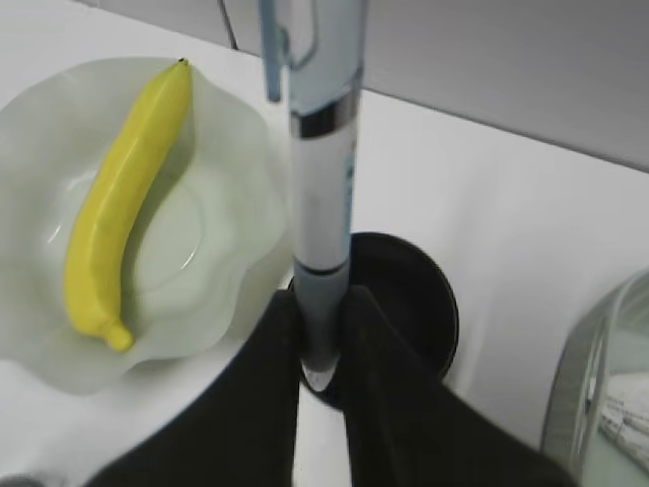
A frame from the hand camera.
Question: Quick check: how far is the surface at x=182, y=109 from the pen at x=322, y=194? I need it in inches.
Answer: 11.2 inches or so.

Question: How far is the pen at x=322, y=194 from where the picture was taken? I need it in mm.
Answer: Looks like 86 millimetres.

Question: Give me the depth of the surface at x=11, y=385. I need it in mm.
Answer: Estimated at 324 millimetres.

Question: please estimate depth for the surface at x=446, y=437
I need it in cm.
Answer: The surface at x=446, y=437 sits about 6.5 centimetres away.

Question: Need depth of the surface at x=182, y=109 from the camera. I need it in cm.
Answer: Approximately 34.2 centimetres.

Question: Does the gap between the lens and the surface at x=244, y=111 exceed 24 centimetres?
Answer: yes

